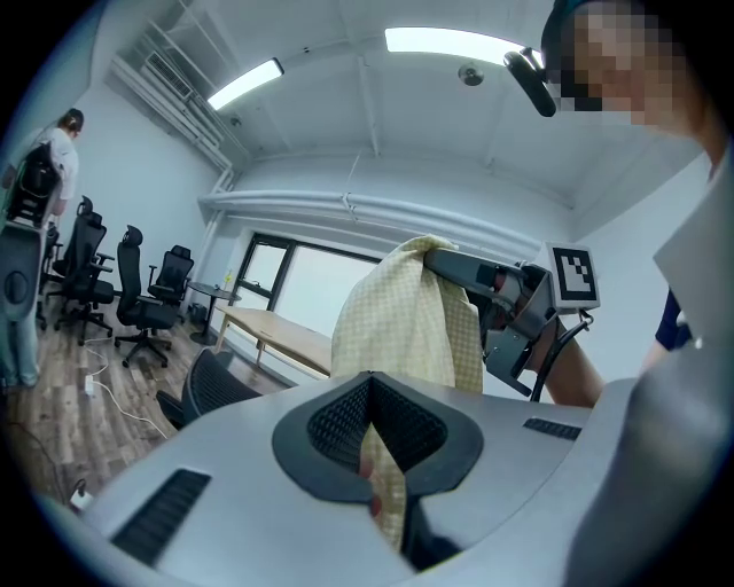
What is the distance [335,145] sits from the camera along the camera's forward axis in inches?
90.25

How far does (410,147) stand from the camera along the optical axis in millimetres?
2027

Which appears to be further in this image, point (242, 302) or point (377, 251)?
point (242, 302)

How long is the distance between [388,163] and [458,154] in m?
0.988

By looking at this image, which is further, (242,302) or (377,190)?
(242,302)

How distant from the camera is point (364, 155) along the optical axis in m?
2.183

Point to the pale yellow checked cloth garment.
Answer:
(407, 321)

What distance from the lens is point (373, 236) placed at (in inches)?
80.04

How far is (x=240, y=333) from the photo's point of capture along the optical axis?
8.569 ft

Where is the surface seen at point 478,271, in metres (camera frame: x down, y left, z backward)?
(-0.020, -0.113, -0.160)

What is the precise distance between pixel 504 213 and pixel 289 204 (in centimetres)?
259.0

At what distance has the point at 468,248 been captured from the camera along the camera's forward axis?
1686mm

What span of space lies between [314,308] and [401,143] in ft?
8.793

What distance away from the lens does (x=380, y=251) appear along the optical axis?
2.047 meters

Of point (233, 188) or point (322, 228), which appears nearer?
point (322, 228)

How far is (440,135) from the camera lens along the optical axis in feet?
5.576

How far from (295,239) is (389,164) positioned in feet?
5.775

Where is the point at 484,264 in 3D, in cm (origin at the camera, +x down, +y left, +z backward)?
(-2.6, -11.8, -15.7)
